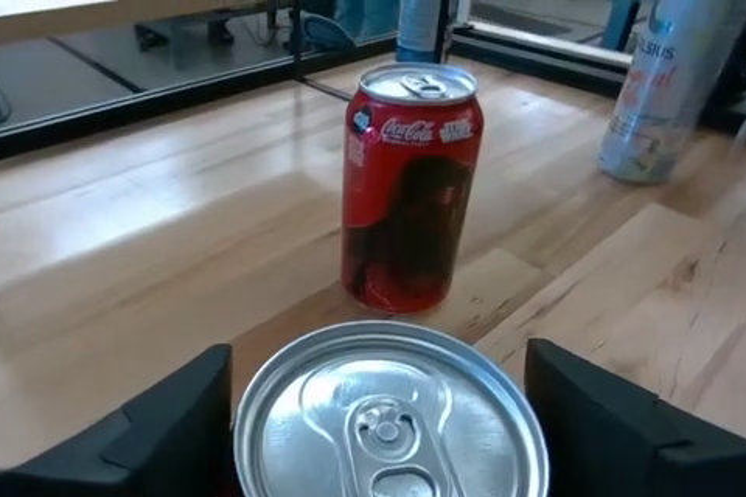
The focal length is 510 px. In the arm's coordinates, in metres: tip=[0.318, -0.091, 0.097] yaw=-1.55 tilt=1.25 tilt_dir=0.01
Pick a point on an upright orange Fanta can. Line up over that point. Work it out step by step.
Upright orange Fanta can: pixel (393, 451)
Where the gripper would land: (366, 371)
Offset right in the image ≈ 0.002 m
Offset up in the image ≈ -0.025 m
Image right, in the arm's axes = (cos(yaw), sin(yaw)) = (cos(-1.55), sin(-1.55)) = (0.021, -1.000)
Image up, in the arm's axes = (-sin(yaw), cos(yaw)) = (1.000, 0.021)
Move = offset right × image right + offset up × image up = 0.002 × (0.021, -1.000) + (-0.025) × (1.000, 0.021) = (-0.025, -0.003) m
Target = tip + move = (0.318, -0.091) + (-0.025, -0.003) = (0.293, -0.094) m
Length of the move = √((-0.025)² + (-0.003)²) = 0.025 m
Lined up before the move (within 0.02 m)? 0.025 ≥ 0.02, so no
